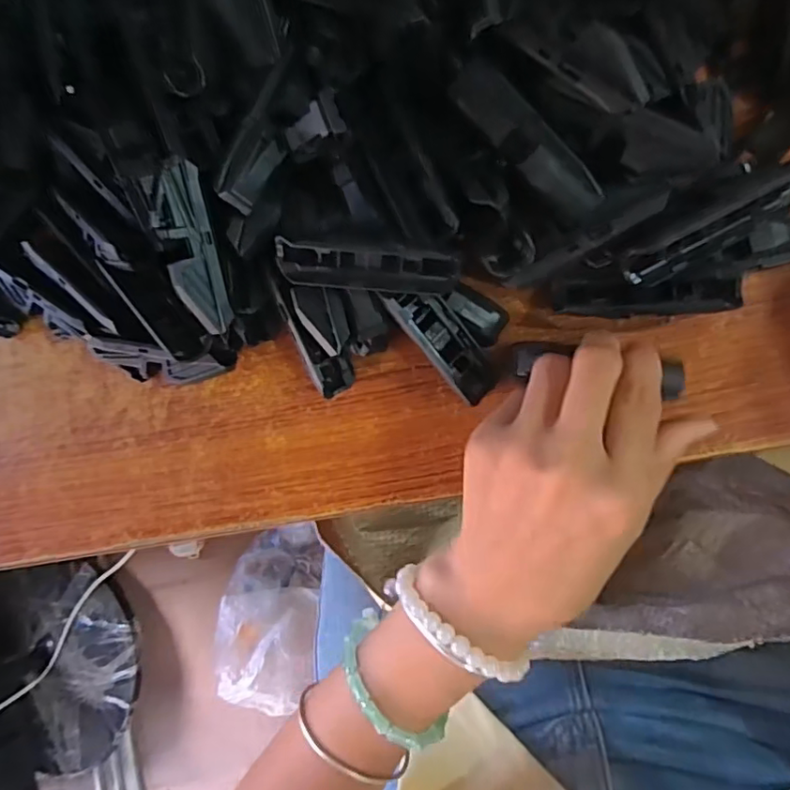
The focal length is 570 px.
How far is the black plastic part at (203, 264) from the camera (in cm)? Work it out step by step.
Opposite edges: (169, 164), (211, 335)
True span ≈ 7.5 cm
Span in pixels = √((211 - 169)² + (335 - 164)²) = 176 px
Depth = focal length · true span / span in pixels = 570 · 7.5 / 176 = 24.3 cm
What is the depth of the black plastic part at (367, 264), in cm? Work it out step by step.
Opposite edges: (275, 260), (458, 273)
True span ≈ 7.5 cm
Span in pixels = √((458 - 275)² + (273 - 260)²) = 183 px
Depth = focal length · true span / span in pixels = 570 · 7.5 / 183 = 23.4 cm
